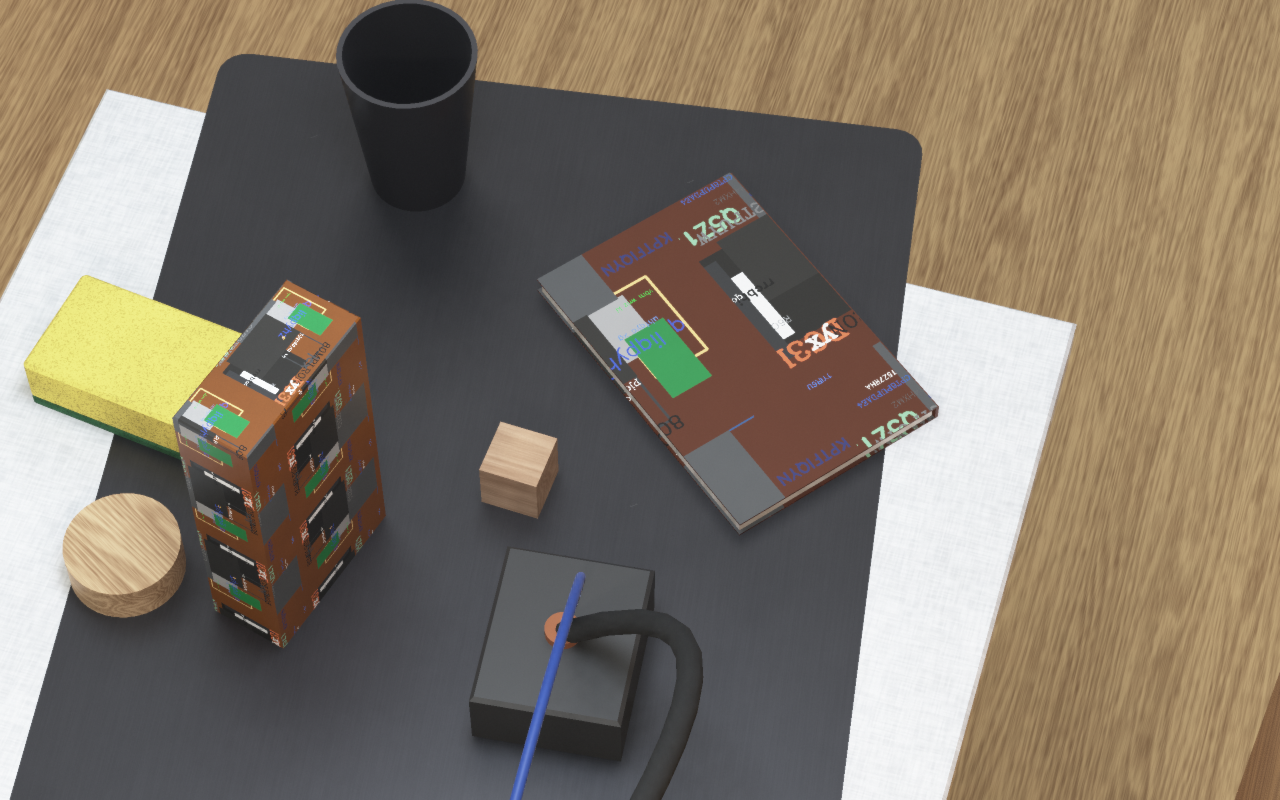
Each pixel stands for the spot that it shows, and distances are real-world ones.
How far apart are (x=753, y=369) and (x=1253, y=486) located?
39.37 inches

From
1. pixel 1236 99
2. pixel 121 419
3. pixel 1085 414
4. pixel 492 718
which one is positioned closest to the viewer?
pixel 492 718

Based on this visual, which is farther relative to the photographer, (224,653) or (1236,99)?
(1236,99)

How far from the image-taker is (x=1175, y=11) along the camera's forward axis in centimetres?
279.9

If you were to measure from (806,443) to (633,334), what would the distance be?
0.111m

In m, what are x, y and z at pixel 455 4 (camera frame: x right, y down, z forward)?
(-0.164, -0.351, 2.803)

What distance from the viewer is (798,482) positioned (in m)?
1.590

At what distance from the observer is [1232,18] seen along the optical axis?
279.5 centimetres

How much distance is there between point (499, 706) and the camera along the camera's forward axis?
149.0 centimetres

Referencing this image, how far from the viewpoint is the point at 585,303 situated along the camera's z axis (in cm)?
165.1

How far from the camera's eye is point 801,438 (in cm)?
160.5

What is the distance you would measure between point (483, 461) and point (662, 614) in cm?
18.2

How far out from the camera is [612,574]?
152.8cm

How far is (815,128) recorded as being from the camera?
5.672 ft

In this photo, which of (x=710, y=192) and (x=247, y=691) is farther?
(x=710, y=192)

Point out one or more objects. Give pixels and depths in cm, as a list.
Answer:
- book [736, 352]: 163.4 cm
- sponge [123, 362]: 160.1 cm

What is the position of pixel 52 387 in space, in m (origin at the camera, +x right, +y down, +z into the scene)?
(-0.299, -0.006, 1.606)

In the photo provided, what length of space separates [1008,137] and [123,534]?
1.328 m
